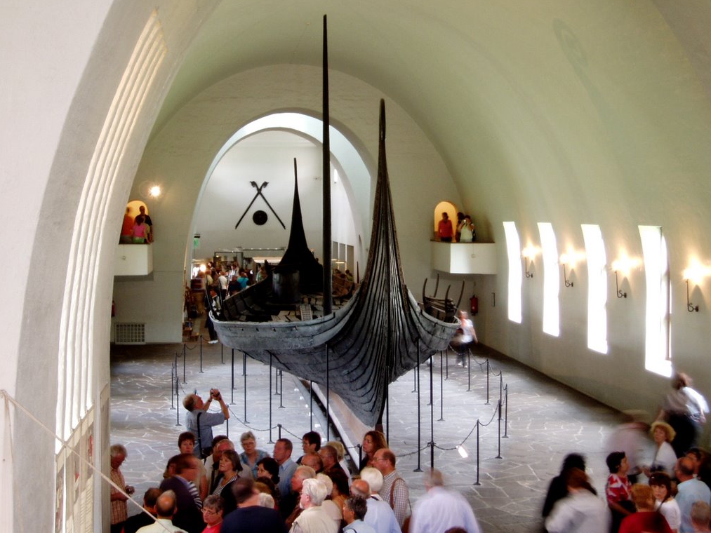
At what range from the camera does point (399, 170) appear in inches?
871

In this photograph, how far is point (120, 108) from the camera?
541 cm

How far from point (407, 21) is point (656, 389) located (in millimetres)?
7712

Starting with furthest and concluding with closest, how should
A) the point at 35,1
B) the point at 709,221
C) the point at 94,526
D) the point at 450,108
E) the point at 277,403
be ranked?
1. the point at 450,108
2. the point at 277,403
3. the point at 709,221
4. the point at 94,526
5. the point at 35,1

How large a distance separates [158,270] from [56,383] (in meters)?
16.6

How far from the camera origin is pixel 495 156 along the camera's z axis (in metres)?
18.3

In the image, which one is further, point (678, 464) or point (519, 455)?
point (519, 455)

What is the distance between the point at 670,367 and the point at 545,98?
450cm

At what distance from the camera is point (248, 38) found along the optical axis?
1795cm

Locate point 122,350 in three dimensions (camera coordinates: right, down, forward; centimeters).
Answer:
(-516, 186, 2047)

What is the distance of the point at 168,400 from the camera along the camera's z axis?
15026 millimetres

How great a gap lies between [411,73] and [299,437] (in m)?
9.45

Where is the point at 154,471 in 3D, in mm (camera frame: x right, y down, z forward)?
(-2339, 2392, 10776)

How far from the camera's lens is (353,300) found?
11837 mm

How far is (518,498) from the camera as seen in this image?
9.76m

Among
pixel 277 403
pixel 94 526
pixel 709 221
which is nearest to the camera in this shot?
pixel 94 526

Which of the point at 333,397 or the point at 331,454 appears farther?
the point at 333,397

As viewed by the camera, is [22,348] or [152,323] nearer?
[22,348]

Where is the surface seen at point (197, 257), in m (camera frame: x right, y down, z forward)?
(-6.61, -0.37, 38.68)

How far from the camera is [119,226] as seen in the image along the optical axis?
7.10 m

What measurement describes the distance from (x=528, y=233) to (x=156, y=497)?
13270 millimetres

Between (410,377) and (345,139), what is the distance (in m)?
11.0

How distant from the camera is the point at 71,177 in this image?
14.6 ft
